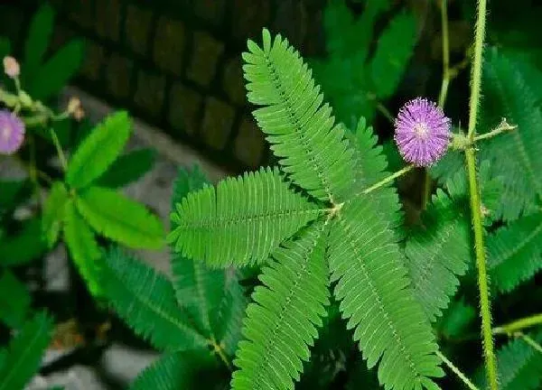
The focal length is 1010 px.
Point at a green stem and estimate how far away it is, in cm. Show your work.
Position in the image: (387, 180)
Opposite edges: (362, 193), (413, 165)
Apparent span = sqrt((413 - 362)^2 + (193 - 165)^2) = 58 px
Physical span: about 1.6 cm
Depth = focal length * physical span / apparent span = 1010 * 1.6 / 58 = 27.9 cm
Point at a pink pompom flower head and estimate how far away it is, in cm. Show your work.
Position in the image: (422, 132)
Opposite edges: (419, 97), (425, 166)
Apparent span = sqrt((425 - 419)^2 + (166 - 97)^2) = 69 px
Physical span: about 1.7 cm
Depth = focal length * physical span / apparent span = 1010 * 1.7 / 69 = 24.9 cm
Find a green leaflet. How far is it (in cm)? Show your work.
Position in the image: (297, 119)
Opposite edges: (252, 41), (339, 202)
Apparent span = sqrt((339 - 252)^2 + (202 - 41)^2) = 183 px
Physical span: about 4.9 cm
Depth = focal length * physical span / apparent span = 1010 * 4.9 / 183 = 27.0 cm
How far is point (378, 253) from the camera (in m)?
0.269
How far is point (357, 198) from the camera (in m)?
0.278
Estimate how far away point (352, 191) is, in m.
0.279
